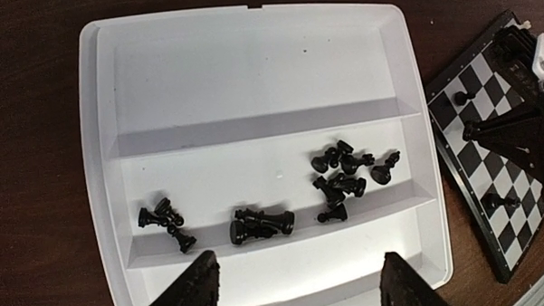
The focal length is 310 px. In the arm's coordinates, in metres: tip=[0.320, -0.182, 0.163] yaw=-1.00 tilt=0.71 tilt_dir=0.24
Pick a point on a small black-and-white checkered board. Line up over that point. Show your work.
Small black-and-white checkered board: at (480, 171)
Going straight down, the gripper lands at: (250, 221)
Gap right in the picture ≈ 0.249 m
Gap up in the picture ≈ 0.038 m
Picture right, in the arm's axes = (cos(yaw), sin(yaw)) = (cos(-1.00), sin(-1.00)) = (0.540, -0.841)
Picture up, in the arm's axes = (-sin(yaw), cos(yaw)) = (0.841, 0.540)
Move = gap right × picture right + gap up × picture up = 0.249 × (0.540, -0.841) + 0.038 × (0.841, 0.540) = (0.166, -0.189) m
Goal = tip + move = (0.320, -0.182) + (0.166, -0.189) = (0.486, -0.371) m
Distance to move = √(0.166² + (-0.189)²) = 0.252 m
Lined up to begin with (within 0.02 m)? 0.252 ≥ 0.02, so no
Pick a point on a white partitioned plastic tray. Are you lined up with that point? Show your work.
White partitioned plastic tray: at (210, 106)
Going straight down, the gripper lands at: (250, 221)
Gap right in the picture ≈ -0.035 m
Gap up in the picture ≈ 0.091 m
Picture right, in the arm's axes = (cos(yaw), sin(yaw)) = (cos(-1.00), sin(-1.00)) = (0.540, -0.841)
Picture up, in the arm's axes = (-sin(yaw), cos(yaw)) = (0.841, 0.540)
Move = gap right × picture right + gap up × picture up = -0.035 × (0.540, -0.841) + 0.091 × (0.841, 0.540) = (0.058, 0.079) m
Goal = tip + move = (0.320, -0.182) + (0.058, 0.079) = (0.378, -0.103) m
Distance to move = √(0.058² + 0.079²) = 0.098 m
Lined up (within 0.02 m)? 0.098 ≥ 0.02, so no
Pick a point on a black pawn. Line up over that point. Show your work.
Black pawn: at (462, 97)
Going straight down, the gripper lands at: (250, 221)
Gap right in the picture ≈ 0.217 m
Gap up in the picture ≈ 0.117 m
Picture right, in the arm's axes = (cos(yaw), sin(yaw)) = (cos(-1.00), sin(-1.00)) = (0.540, -0.841)
Picture up, in the arm's axes = (-sin(yaw), cos(yaw)) = (0.841, 0.540)
Move = gap right × picture right + gap up × picture up = 0.217 × (0.540, -0.841) + 0.117 × (0.841, 0.540) = (0.216, -0.119) m
Goal = tip + move = (0.320, -0.182) + (0.216, -0.119) = (0.536, -0.301) m
Distance to move = √(0.216² + (-0.119)²) = 0.247 m
Lined up to begin with (within 0.02 m)? 0.247 ≥ 0.02, so no
